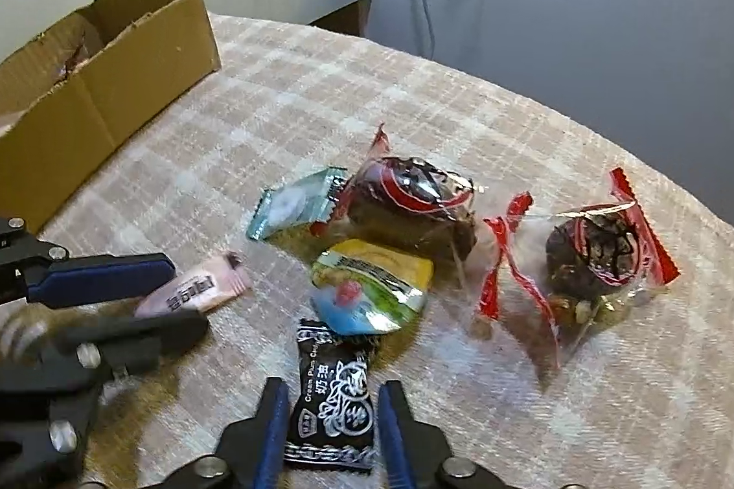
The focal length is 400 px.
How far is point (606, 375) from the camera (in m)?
0.12
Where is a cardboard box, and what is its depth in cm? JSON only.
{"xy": [148, 41], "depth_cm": 17.8}
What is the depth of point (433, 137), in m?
0.18
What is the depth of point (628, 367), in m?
0.12
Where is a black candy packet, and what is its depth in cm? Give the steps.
Position in the image: (331, 420)
Edge pixels: (328, 466), (341, 337)
Size in pixels = sqrt((341 - 328)^2 + (466 - 337)^2) = 130 px
Physical size ≈ 4.3 cm
Distance from the camera = focal length * physical size / size in pixels = 400 * 4.3 / 130 = 13.2 cm
